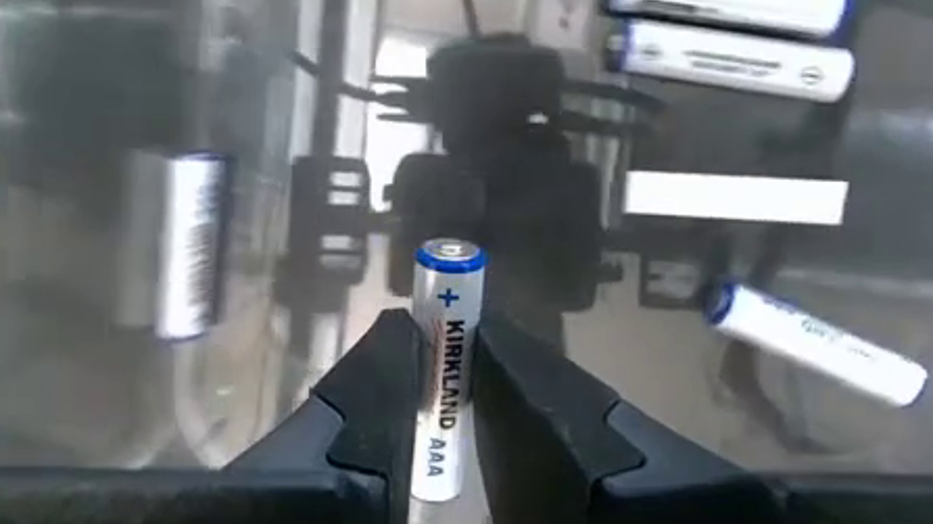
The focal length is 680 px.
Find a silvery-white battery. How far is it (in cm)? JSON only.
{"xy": [748, 316], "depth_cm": 13.8}
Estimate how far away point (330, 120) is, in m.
0.143
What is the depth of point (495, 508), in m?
0.090
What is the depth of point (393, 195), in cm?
14.5
